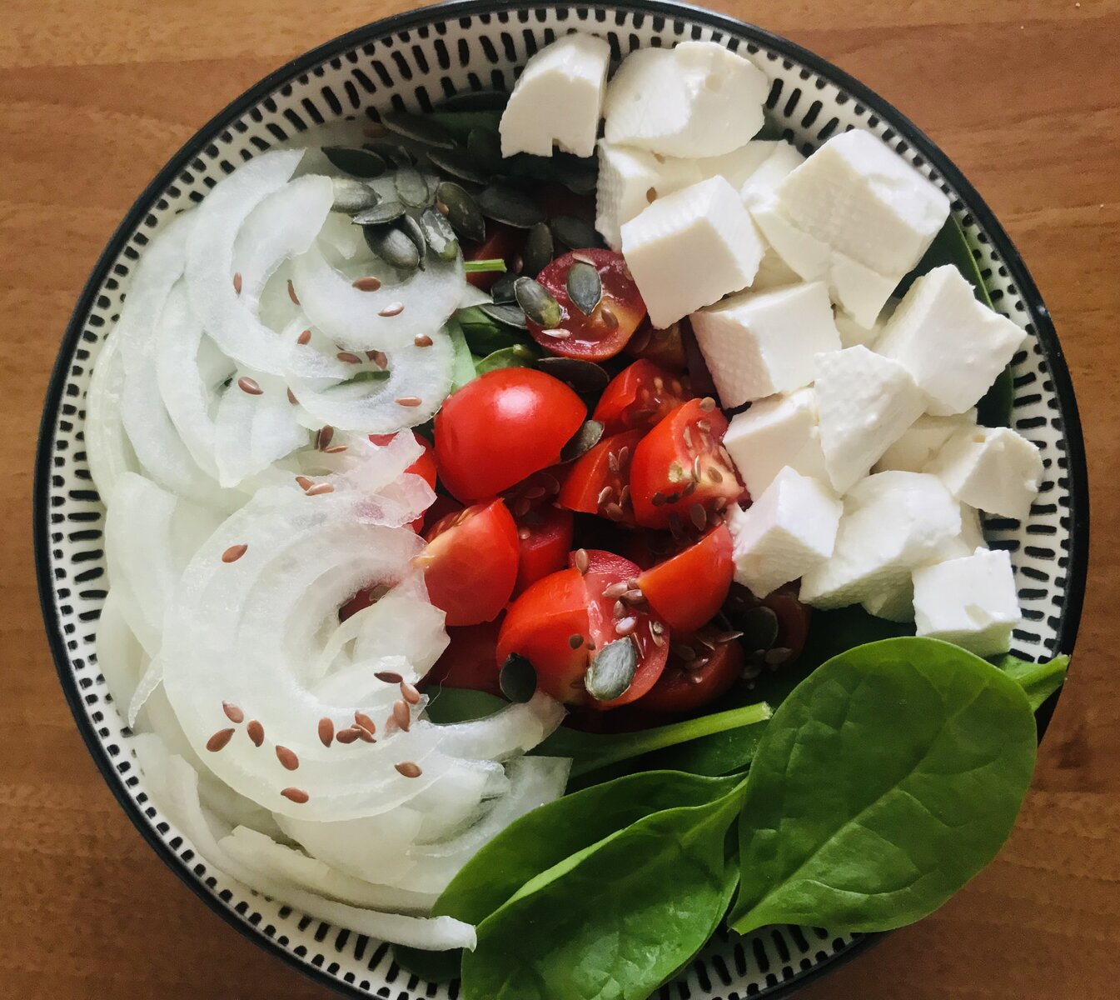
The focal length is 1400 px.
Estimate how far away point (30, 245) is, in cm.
30.2
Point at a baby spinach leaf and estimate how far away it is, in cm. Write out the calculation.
Location: (883, 788)
Edge pixels: (739, 932), (1002, 672)
Span in pixels = sqrt((1002 - 739)**2 + (932 - 672)**2) = 370 px
True span ~ 6.4 cm
Depth = focal length * true span / span in pixels = 1400 * 6.4 / 370 = 24.2 cm
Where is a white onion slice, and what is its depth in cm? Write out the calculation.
Location: (369, 307)
Edge pixels: (299, 301), (458, 305)
Span in pixels = sqrt((458 - 299)**2 + (305 - 301)**2) = 159 px
True span ~ 3.0 cm
Depth = focal length * true span / span in pixels = 1400 * 3.0 / 159 = 26.4 cm
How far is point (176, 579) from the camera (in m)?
0.260
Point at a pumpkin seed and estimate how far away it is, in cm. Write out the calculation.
Location: (418, 129)
Edge pixels: (380, 116), (454, 142)
Span in pixels = sqrt((454 - 380)**2 + (142 - 116)**2) = 78 px
True span ~ 1.5 cm
Depth = focal length * true span / span in pixels = 1400 * 1.5 / 78 = 26.9 cm
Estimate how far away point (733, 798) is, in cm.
24.7
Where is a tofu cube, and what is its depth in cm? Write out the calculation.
Location: (685, 100)
Edge pixels: (604, 106), (766, 96)
Span in pixels = sqrt((766 - 604)**2 + (106 - 96)**2) = 162 px
True span ~ 3.0 cm
Depth = focal length * true span / span in pixels = 1400 * 3.0 / 162 = 25.9 cm
